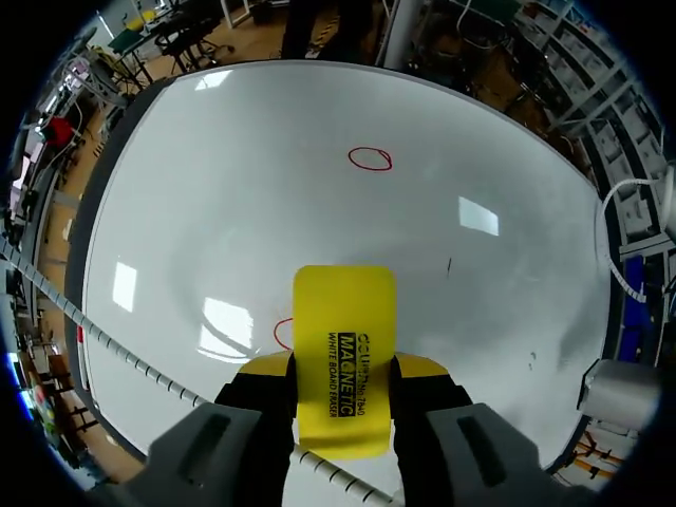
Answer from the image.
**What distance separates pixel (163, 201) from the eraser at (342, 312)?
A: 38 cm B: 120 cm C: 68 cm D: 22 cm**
D

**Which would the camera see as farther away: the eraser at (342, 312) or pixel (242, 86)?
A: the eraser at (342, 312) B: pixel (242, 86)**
B

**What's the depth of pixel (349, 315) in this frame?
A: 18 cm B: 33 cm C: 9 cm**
C

